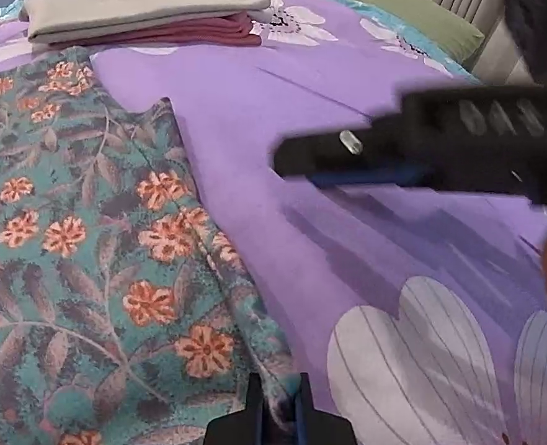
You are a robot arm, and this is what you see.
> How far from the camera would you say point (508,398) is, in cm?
13.8 centimetres
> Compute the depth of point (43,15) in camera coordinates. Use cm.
24.2 centimetres
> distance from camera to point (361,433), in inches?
4.6 inches
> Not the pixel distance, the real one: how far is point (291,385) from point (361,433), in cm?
3.5 centimetres
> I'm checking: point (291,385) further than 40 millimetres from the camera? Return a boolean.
true
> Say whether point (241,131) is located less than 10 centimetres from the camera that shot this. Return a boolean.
false
